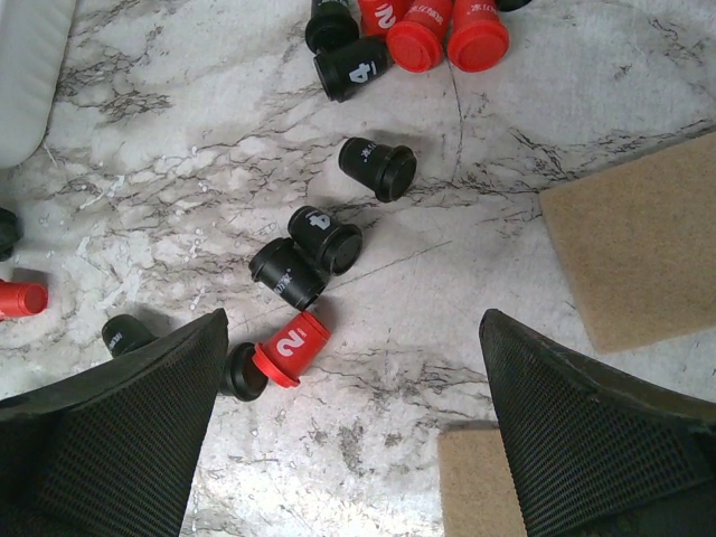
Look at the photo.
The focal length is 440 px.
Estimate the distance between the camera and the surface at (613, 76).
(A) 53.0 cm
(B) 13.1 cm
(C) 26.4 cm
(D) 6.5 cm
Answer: C
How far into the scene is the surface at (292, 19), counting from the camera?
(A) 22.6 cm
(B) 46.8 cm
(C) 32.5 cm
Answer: C
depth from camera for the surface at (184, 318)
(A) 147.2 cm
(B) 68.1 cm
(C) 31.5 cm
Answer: C
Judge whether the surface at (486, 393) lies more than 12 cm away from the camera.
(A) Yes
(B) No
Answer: A
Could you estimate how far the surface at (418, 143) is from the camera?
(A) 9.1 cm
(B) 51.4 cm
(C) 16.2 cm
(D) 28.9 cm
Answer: D
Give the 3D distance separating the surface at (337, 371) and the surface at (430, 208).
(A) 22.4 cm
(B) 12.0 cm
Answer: B
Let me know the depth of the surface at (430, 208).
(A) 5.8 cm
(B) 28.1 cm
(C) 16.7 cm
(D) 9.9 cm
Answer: B
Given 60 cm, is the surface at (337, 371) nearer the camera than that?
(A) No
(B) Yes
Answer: B
